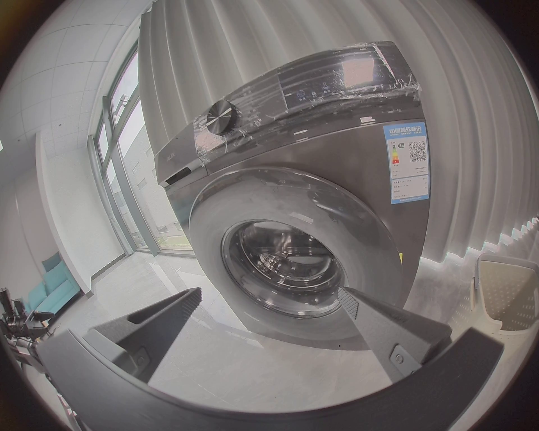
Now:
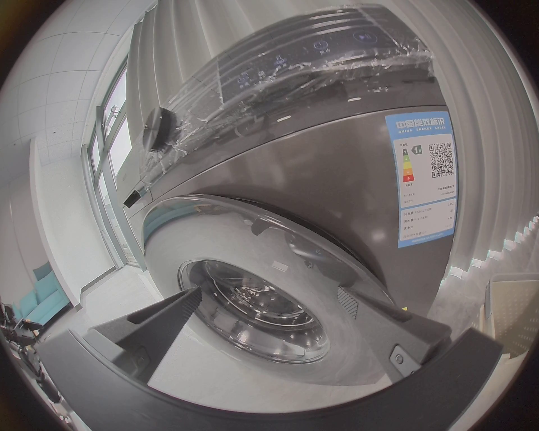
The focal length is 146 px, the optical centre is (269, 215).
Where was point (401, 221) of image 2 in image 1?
[391, 187]
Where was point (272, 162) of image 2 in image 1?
[317, 148]
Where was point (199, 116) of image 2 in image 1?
[267, 113]
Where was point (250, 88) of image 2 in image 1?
[307, 102]
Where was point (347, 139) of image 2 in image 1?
[361, 138]
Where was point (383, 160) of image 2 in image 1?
[381, 151]
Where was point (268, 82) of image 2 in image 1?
[319, 101]
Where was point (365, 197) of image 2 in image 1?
[370, 171]
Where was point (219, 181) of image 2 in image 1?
[278, 159]
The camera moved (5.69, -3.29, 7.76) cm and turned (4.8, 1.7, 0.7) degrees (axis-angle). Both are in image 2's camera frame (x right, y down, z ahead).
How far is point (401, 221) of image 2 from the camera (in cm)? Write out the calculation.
Match in image 1: (391, 187)
Lens distortion: too large to triangulate
Estimated depth ≈ 9.5 cm
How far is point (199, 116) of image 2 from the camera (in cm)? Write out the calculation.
Match in image 1: (267, 113)
Lens distortion: too large to triangulate
Estimated depth ≈ 11.6 cm
